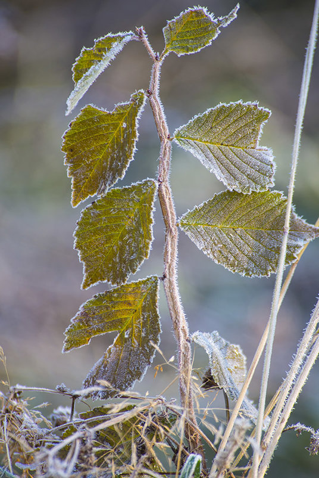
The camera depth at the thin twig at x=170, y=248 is 184 millimeters.
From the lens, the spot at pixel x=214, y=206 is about 185 millimeters away.
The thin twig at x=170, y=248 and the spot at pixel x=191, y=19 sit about 93 millimeters from each other.
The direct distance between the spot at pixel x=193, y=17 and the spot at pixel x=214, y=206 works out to 77 millimeters.
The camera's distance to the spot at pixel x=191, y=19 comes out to 178 millimeters.
